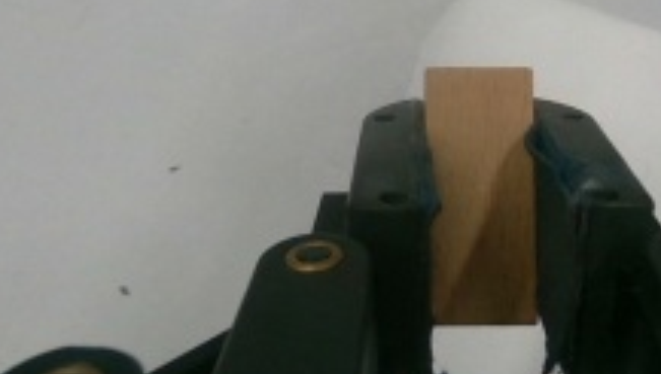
closest to lens, the plain wooden block at (482, 193) or the spot at (293, 287):
The spot at (293, 287).
real distance the plain wooden block at (482, 193) to the spot at (293, 287):
38 millimetres.
camera depth of the spot at (62, 223):
197 millimetres.
d(the spot at (555, 202), the spot at (62, 223)):
152 millimetres.
the spot at (458, 50) vs the spot at (555, 202) nearer:
The spot at (555, 202).
the spot at (290, 363) range from camera:
62 millimetres.
